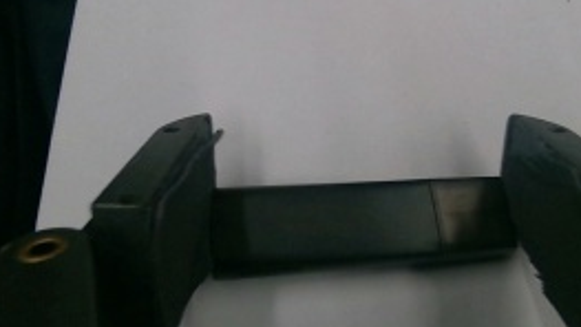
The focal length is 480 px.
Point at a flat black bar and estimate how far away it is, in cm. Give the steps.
Pixel: (354, 224)
Edge pixels: (213, 233), (508, 215)
Apparent size = sqrt((508 - 213)^2 + (233 - 215)^2) = 296 px
Physical size ≈ 5.4 cm
Depth = focal length * physical size / apparent size = 480 * 5.4 / 296 = 8.8 cm
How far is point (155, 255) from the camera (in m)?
0.061
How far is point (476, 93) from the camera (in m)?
0.119
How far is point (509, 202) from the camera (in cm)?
8.8
